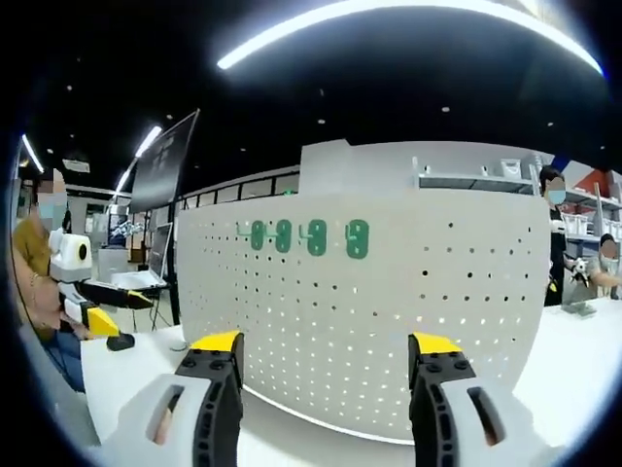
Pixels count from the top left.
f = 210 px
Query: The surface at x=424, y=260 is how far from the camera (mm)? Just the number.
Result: 198
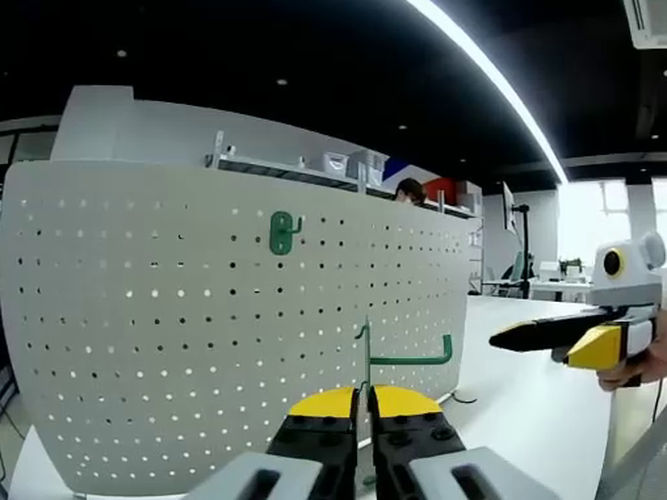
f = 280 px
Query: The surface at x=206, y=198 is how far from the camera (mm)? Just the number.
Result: 240
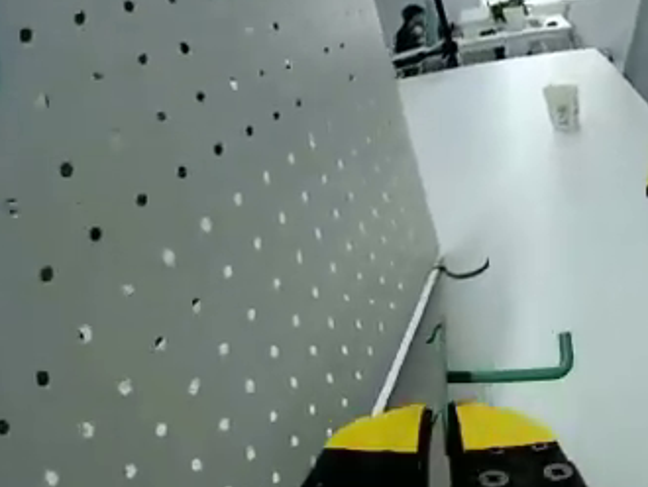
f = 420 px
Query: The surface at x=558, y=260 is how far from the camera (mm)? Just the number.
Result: 379
